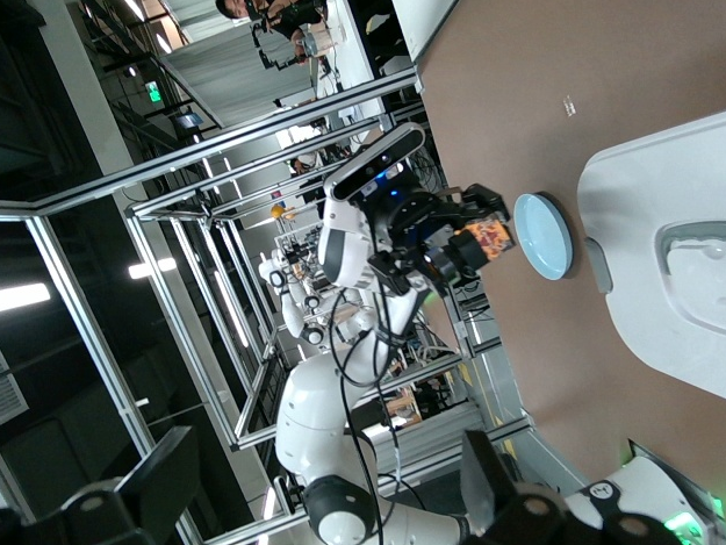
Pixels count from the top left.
From the camera, how far is the point at (691, 216) in cm?
Answer:
34.9
Let me know the depth of the box seen at (662, 274). Use cm.
Answer:
40.2
At what distance from the camera does the point at (177, 158) appear in cm?
Answer:
126.5
